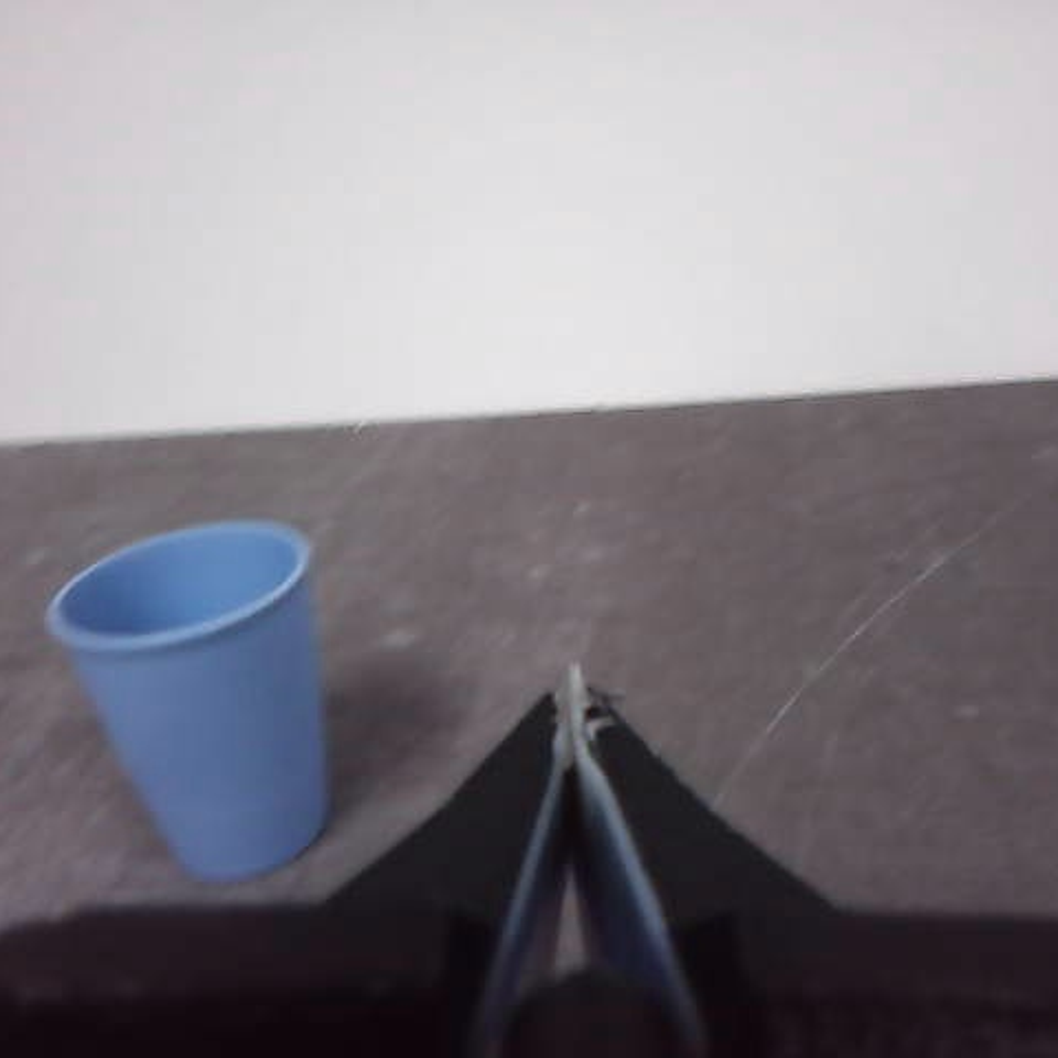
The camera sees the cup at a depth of 31.7 cm.
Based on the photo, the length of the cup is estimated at 12.4 cm.
